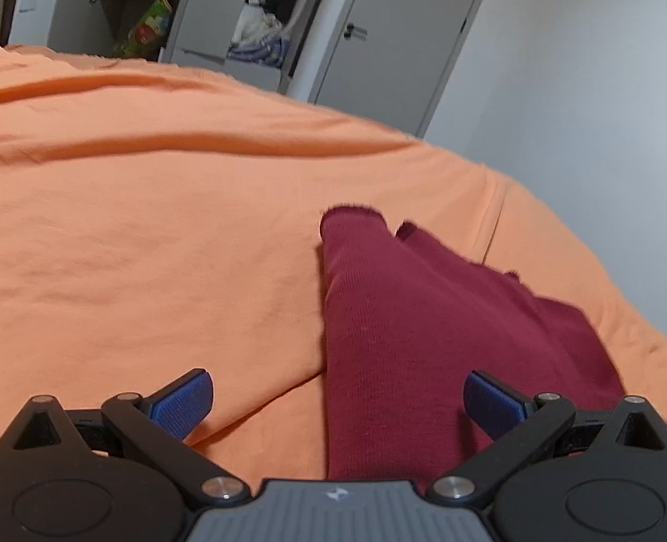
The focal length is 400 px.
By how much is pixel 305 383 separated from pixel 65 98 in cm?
49.6

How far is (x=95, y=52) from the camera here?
237.0 centimetres

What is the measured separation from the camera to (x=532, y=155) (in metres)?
2.070

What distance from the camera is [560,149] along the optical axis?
1844mm

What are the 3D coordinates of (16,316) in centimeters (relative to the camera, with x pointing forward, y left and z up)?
(15.0, 16.2, -2.2)

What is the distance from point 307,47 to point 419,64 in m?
0.799

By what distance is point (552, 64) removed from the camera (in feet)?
6.316

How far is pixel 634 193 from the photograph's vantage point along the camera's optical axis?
1.330 m

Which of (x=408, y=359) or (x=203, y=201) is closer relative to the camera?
(x=408, y=359)

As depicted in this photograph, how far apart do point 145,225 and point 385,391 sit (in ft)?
0.660

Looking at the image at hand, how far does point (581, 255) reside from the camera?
21.65 inches

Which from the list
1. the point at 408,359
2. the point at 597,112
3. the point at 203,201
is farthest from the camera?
the point at 597,112

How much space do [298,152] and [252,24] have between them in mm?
2403

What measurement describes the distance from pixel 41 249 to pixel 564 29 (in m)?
2.755

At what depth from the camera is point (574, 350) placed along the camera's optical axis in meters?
0.223

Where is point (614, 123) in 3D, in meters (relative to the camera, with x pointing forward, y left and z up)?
(1.459, -1.370, 0.731)

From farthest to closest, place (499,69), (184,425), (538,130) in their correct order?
(499,69) > (538,130) > (184,425)

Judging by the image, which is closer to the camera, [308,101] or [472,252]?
[472,252]

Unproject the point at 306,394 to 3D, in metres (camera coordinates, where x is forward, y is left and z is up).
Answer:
(0.190, 0.014, -0.062)

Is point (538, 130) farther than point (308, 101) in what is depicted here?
No

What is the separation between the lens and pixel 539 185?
198.8cm

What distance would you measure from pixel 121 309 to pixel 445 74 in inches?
114.58

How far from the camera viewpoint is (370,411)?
5.74 inches
